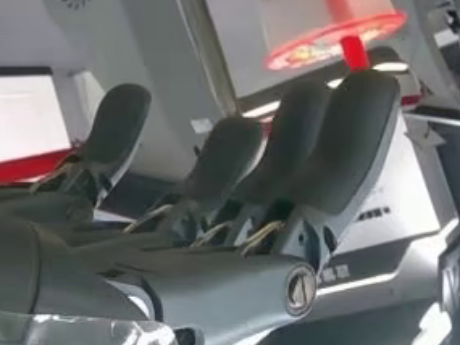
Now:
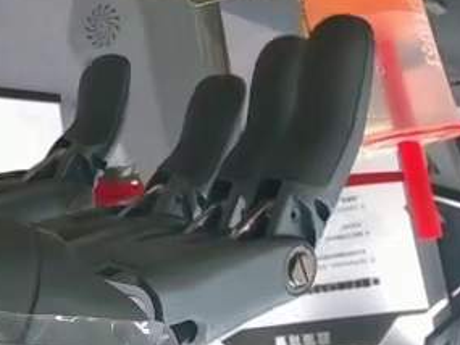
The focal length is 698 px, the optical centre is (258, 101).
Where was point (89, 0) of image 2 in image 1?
out of view
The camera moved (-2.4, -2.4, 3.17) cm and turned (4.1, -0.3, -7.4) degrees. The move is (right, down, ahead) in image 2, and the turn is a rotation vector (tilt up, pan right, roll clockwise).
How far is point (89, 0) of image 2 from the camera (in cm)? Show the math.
Same point in image 1: out of view, so can't triangulate
Depth ≈ 141.1 cm
